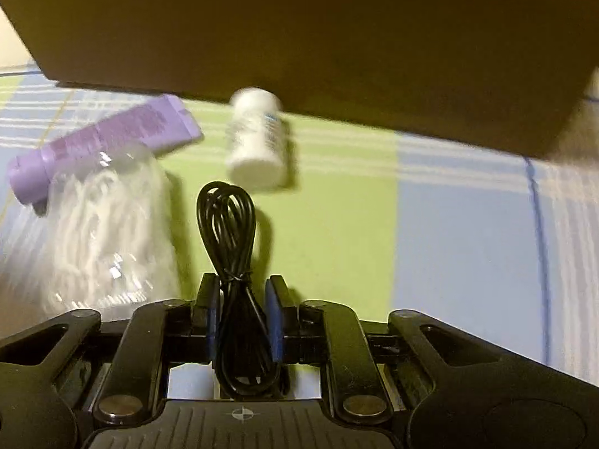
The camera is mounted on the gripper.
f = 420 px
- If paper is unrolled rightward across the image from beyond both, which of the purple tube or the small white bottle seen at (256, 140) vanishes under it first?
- the purple tube
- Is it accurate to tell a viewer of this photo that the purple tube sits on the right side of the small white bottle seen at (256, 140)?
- no
